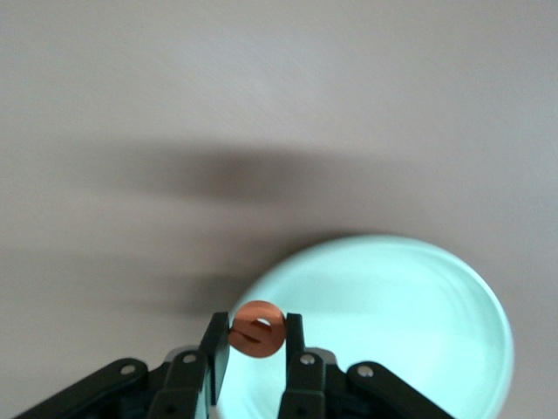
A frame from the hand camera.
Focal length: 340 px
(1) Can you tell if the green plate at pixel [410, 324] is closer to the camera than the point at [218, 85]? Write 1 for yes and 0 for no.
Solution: 0
